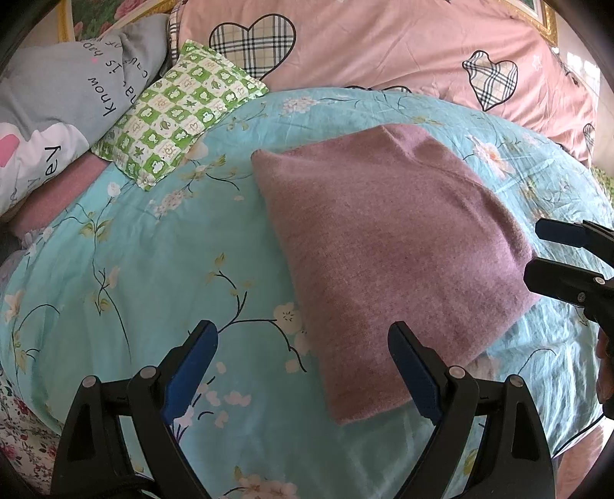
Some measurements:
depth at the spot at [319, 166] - 0.245 meters.
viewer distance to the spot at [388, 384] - 0.115 meters.
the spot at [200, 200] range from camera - 0.292 meters.
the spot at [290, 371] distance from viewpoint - 0.158 meters.
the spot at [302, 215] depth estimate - 0.184 meters.
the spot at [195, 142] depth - 0.384 meters.
